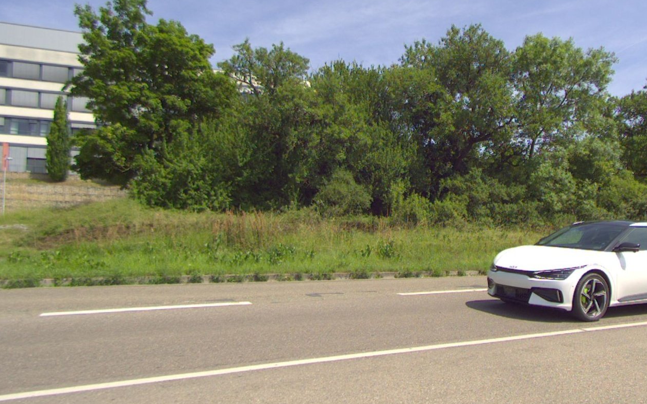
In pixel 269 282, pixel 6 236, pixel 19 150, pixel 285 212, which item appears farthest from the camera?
pixel 19 150

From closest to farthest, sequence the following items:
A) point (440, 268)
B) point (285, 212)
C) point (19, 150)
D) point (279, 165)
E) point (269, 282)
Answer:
point (269, 282) < point (440, 268) < point (285, 212) < point (279, 165) < point (19, 150)

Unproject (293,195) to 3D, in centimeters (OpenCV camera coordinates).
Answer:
(-148, -33, 2613)

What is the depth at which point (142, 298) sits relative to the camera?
8861mm

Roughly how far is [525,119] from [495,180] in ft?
11.6

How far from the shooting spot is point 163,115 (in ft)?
96.5

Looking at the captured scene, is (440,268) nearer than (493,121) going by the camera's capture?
Yes

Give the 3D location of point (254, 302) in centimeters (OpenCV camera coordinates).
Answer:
(-113, 161, 857)

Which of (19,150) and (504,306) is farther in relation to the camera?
(19,150)

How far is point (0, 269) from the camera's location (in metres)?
11.2

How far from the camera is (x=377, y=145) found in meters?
29.0

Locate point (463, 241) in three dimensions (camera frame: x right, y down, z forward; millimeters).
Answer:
(4993, 1338, 17621)

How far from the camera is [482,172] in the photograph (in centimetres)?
2844

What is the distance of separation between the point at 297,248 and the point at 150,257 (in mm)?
4032

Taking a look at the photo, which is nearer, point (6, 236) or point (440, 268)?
point (440, 268)

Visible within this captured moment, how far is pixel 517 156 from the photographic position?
99.1ft

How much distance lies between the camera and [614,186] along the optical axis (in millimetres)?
27074

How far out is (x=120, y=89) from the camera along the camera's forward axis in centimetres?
2750

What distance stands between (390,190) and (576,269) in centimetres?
1624

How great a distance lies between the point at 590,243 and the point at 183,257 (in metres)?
9.43

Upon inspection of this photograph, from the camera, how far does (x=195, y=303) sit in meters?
8.22

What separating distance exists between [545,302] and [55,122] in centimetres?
7923

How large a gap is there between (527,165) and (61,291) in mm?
23254
